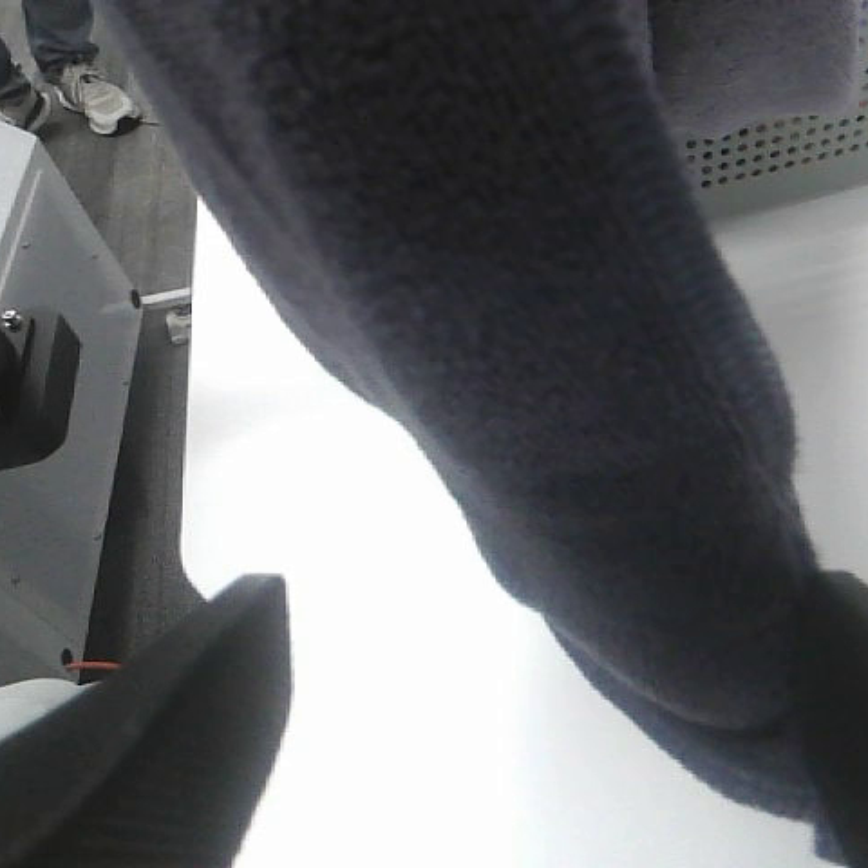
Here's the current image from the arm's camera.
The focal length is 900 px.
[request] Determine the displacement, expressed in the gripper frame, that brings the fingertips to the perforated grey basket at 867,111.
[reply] Right by 18.4 centimetres, up by 4.4 centimetres, forward by 40.8 centimetres
